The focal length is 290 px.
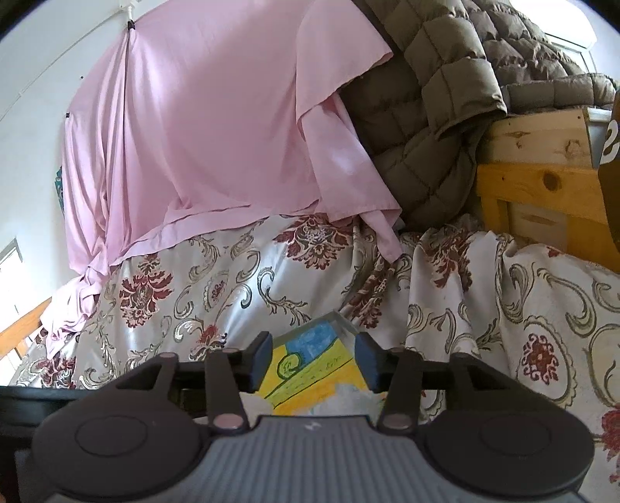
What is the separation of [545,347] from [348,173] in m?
0.439

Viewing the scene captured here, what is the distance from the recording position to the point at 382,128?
50.7 centimetres

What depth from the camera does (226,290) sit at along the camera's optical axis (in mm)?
437

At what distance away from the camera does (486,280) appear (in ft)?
0.899

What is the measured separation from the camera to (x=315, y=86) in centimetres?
51.2

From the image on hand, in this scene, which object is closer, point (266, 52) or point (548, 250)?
point (548, 250)

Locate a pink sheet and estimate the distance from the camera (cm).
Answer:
(217, 136), 76.9 cm

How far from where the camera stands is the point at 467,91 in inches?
11.35

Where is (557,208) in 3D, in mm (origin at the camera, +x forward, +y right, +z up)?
(250, 295, 73)

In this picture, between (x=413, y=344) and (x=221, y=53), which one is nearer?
(x=413, y=344)

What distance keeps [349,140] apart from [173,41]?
33.21 inches

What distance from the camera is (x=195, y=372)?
0.260 ft

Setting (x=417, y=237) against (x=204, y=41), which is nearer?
(x=417, y=237)

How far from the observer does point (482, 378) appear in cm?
7.2

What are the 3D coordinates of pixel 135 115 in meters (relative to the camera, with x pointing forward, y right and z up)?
(0.737, -0.608, 0.521)

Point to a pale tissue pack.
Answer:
[349, 399]

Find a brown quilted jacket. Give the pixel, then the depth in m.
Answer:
(438, 97), 0.339 m

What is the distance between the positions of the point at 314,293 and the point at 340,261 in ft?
0.237

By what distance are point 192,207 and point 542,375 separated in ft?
2.610

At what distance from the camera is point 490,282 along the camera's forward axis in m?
0.266
